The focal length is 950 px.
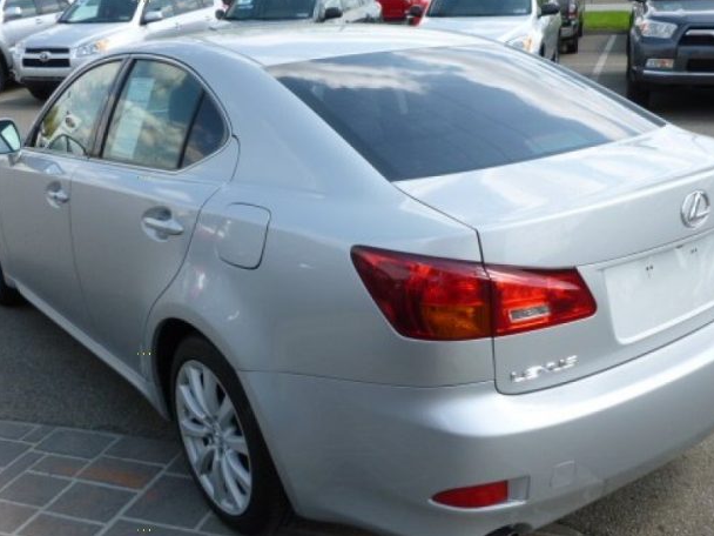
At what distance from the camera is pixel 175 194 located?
129 inches

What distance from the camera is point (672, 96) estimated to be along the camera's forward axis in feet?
43.2

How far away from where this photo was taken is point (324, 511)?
2.80 metres

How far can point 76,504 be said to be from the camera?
11.4ft

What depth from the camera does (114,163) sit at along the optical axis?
3792 mm

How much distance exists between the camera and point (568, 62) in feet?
58.2

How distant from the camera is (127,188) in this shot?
140 inches

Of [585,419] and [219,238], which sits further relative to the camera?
[219,238]

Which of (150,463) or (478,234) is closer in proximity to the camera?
(478,234)

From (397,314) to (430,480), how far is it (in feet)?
1.46

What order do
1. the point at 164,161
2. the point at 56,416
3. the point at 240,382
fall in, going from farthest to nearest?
the point at 56,416 → the point at 164,161 → the point at 240,382

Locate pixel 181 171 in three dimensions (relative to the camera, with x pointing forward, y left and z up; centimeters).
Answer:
(335, 62, 34)

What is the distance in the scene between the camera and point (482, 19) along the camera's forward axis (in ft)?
41.2

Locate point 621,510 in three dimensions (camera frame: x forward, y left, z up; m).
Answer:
(3.29, -0.93, -0.85)

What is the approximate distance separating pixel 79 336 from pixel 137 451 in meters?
0.73

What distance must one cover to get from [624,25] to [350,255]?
24.0 m

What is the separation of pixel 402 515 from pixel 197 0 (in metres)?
15.7

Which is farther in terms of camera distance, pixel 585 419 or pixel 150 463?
pixel 150 463

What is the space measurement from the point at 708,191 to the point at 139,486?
7.55ft

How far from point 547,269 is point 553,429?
42 centimetres

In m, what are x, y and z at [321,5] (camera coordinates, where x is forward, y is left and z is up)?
(15.09, 0.56, 4.15)

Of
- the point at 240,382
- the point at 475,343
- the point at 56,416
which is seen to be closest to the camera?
the point at 475,343

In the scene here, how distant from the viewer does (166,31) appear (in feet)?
51.8
